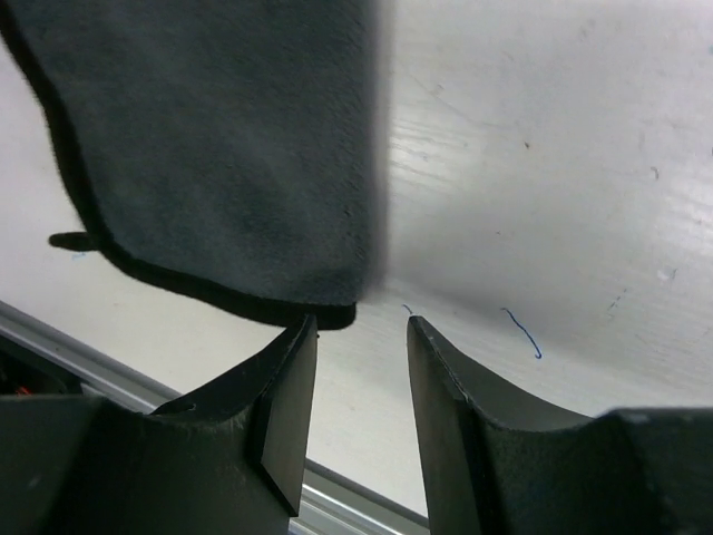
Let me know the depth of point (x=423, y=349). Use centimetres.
It's 11.2cm away.
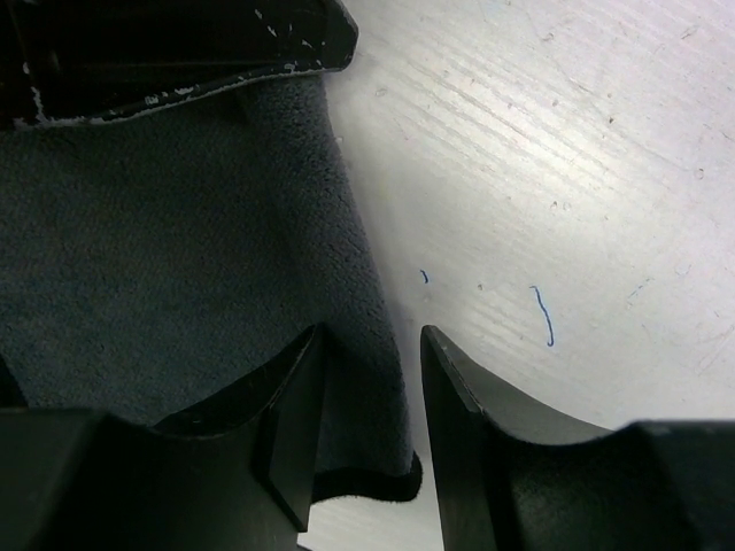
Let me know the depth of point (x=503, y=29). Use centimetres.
It's 13.5cm away.
